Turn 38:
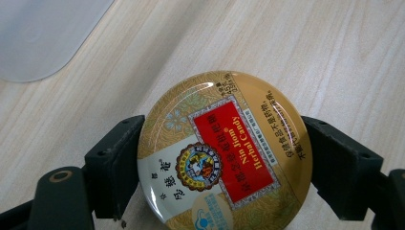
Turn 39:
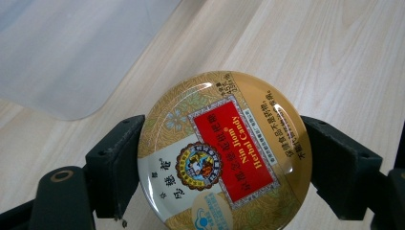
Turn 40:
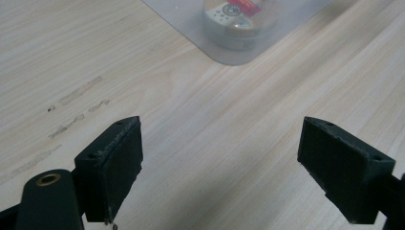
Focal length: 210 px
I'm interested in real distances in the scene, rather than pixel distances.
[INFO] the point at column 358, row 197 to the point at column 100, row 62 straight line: 21 cm
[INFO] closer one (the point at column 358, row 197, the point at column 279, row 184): The point at column 358, row 197
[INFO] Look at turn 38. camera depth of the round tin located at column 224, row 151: 8 cm
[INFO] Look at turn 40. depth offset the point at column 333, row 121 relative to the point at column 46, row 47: -4 cm
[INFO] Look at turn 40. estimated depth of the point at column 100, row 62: 19 cm
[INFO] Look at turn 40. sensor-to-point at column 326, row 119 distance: 17 cm
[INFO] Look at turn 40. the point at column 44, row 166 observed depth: 15 cm
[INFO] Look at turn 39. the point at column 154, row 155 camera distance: 7 cm
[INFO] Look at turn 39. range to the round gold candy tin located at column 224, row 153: 7 cm
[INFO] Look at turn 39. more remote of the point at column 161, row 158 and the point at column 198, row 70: The point at column 198, row 70
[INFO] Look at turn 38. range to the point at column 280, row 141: 7 cm
